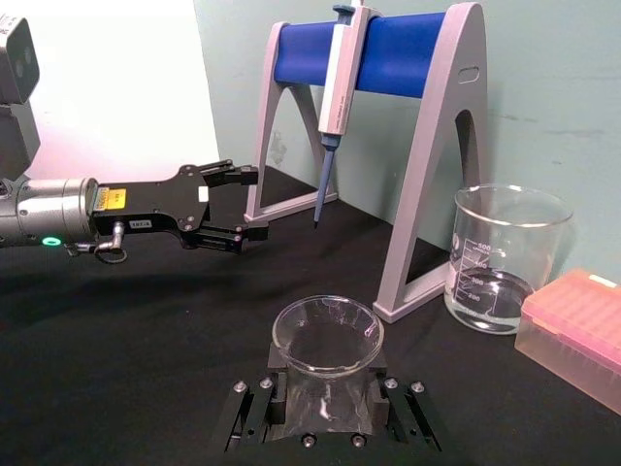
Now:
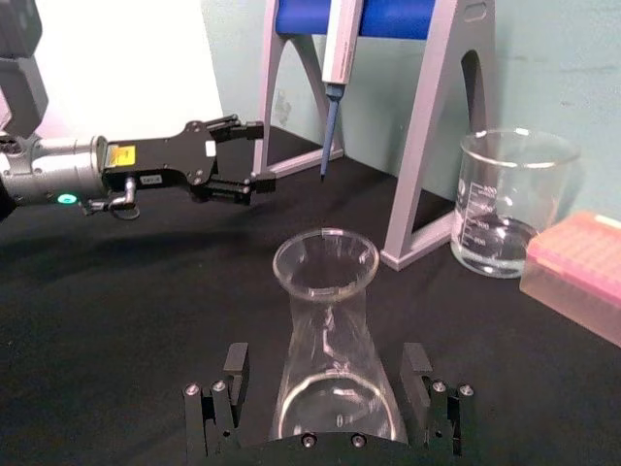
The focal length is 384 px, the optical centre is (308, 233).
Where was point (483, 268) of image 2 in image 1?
[477, 323]
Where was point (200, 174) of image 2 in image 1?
[191, 220]
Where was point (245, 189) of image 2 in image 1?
[237, 237]
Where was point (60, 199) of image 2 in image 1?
[44, 241]
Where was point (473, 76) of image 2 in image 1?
[466, 133]
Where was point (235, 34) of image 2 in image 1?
[234, 77]
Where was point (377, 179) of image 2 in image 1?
[371, 224]
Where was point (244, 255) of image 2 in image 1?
[233, 302]
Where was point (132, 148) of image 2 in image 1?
[123, 191]
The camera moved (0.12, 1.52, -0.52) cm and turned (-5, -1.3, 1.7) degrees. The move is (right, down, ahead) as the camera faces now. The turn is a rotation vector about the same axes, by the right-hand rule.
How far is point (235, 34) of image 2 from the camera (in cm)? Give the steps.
Same point in image 1: (234, 77)
Lens distortion: small
Corrected for the turn = (234, 77) rotated by (5, 1.3, -1.7) degrees = (235, 39)
Parallax in y = 39 - 34 = 5 px, too small to triangulate
Depth ~ 83.1 cm
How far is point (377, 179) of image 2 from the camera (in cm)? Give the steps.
Same point in image 1: (371, 224)
Lens distortion: small
Corrected for the turn = (371, 224) rotated by (5, 1.3, -1.7) degrees = (380, 188)
Parallax in y = 188 - 179 = 9 px, too small to triangulate
Depth ~ 56.8 cm
